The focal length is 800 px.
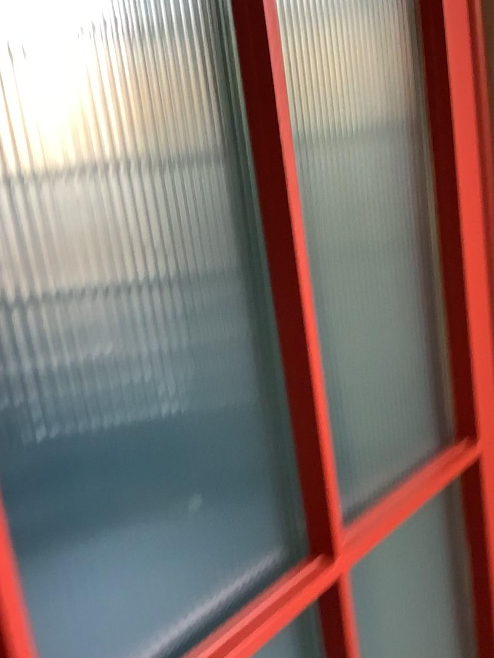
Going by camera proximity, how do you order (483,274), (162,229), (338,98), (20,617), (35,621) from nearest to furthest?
(20,617) → (35,621) → (162,229) → (483,274) → (338,98)

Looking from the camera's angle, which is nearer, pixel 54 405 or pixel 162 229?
pixel 54 405

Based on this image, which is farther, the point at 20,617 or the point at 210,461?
the point at 210,461

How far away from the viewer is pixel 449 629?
1.27 m

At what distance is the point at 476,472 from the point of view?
1.16 metres

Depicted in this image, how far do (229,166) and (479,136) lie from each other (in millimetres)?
576

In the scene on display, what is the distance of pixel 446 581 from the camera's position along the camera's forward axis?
1260 mm

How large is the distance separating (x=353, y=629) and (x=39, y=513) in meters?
0.45

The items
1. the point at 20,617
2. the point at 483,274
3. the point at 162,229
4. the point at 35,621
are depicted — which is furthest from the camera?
the point at 483,274

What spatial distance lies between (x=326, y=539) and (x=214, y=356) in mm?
237

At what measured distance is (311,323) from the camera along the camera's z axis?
843 mm

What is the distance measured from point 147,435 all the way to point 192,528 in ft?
0.35

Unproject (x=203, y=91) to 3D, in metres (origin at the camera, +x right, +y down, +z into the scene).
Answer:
(-0.04, -0.22, 0.78)

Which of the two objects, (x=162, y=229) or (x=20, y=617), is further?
(x=162, y=229)

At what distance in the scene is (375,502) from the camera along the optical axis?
989 mm

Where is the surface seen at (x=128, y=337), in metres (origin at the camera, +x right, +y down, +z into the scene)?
(-0.10, 0.01, 0.70)

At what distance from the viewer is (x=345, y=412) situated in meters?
1.33

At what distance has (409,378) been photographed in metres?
1.39

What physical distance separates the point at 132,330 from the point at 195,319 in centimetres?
8

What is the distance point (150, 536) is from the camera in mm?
703

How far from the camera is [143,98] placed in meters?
0.71

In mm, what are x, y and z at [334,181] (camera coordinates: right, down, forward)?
(151, -255, 1401)

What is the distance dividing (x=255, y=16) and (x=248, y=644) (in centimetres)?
58
